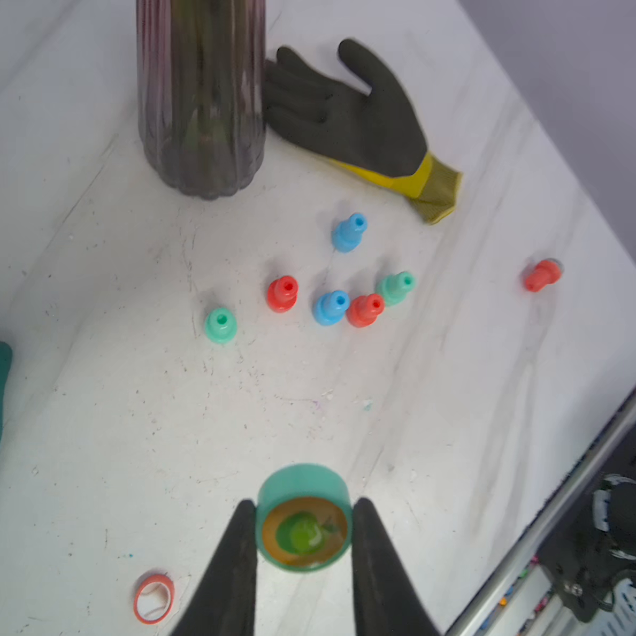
Sliding a ruler held flat across the picture from its top edge downward, which of the red cap at (367, 306) or the black glove does the ruler reach first? the black glove
To keep clear of the black glove, which way should the gripper head, left or right, from the camera's view? left
